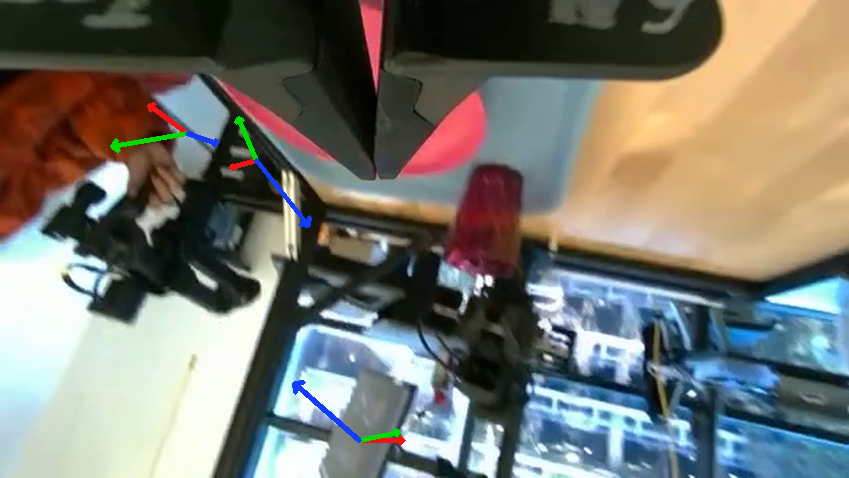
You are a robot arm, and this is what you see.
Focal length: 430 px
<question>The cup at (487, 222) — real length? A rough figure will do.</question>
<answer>13 cm</answer>
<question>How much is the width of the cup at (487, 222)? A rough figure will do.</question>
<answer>7 cm</answer>
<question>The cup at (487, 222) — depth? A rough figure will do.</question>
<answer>48 cm</answer>
